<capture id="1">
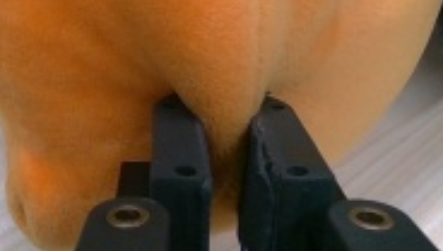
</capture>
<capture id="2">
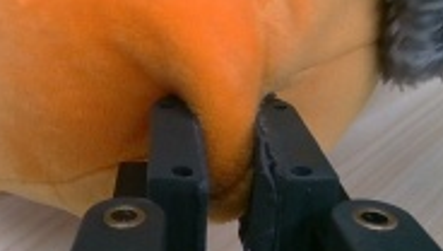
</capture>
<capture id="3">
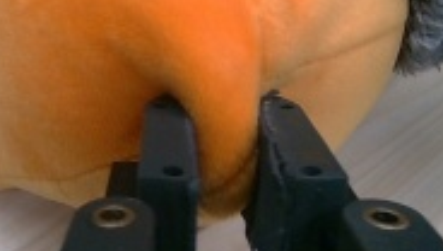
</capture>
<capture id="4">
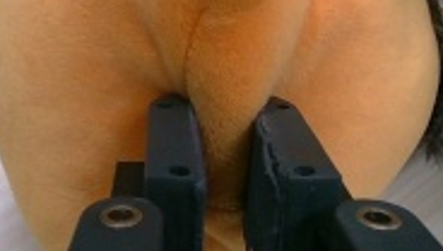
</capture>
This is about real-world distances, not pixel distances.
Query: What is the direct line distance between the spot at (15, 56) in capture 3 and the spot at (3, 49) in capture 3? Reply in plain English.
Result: distance from the spot at (15, 56) in capture 3 to the spot at (3, 49) in capture 3 is roughly 3 mm
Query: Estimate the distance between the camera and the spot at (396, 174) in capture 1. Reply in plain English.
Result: The distance from the camera to the spot at (396, 174) in capture 1 is 181 mm.
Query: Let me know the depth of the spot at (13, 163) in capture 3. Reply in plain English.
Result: The camera sees the spot at (13, 163) in capture 3 at a depth of 113 mm.
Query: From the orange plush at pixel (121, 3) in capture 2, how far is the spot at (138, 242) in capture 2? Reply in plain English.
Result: In the real scene, the orange plush at pixel (121, 3) in capture 2 and the spot at (138, 242) in capture 2 are separated by 39 mm, point to point.
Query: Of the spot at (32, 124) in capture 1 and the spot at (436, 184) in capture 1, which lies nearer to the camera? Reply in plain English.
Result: Looking at the spot at (32, 124) in capture 1 and the spot at (436, 184) in capture 1, what sits nearer the lens is the spot at (32, 124) in capture 1.
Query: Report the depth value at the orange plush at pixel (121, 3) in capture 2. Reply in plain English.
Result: The orange plush at pixel (121, 3) in capture 2 has a depth from the camera of 84 mm.
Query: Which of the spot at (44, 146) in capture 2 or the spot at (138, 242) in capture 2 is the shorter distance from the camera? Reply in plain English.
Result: The nearer to the camera, of the spot at (44, 146) in capture 2 and the spot at (138, 242) in capture 2, is the spot at (138, 242) in capture 2.
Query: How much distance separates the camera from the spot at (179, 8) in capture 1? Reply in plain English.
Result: The estimated depth of the spot at (179, 8) in capture 1 from the camera is 96 mm.
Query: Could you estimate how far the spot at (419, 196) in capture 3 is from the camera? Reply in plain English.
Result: Seen from the camera, the spot at (419, 196) in capture 3 lies at a depth of 205 mm.
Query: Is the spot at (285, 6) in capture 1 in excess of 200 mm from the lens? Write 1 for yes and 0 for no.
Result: 0
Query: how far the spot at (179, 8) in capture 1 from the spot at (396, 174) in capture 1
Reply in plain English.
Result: Measured point to point, the spot at (179, 8) in capture 1 and the spot at (396, 174) in capture 1 are 115 mm apart.
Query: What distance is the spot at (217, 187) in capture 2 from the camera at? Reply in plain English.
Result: From the lens, the spot at (217, 187) in capture 2 is about 95 mm away.
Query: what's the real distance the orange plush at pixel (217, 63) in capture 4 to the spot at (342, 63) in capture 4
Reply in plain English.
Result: The distance separating the orange plush at pixel (217, 63) in capture 4 and the spot at (342, 63) in capture 4 is roughly 27 mm.
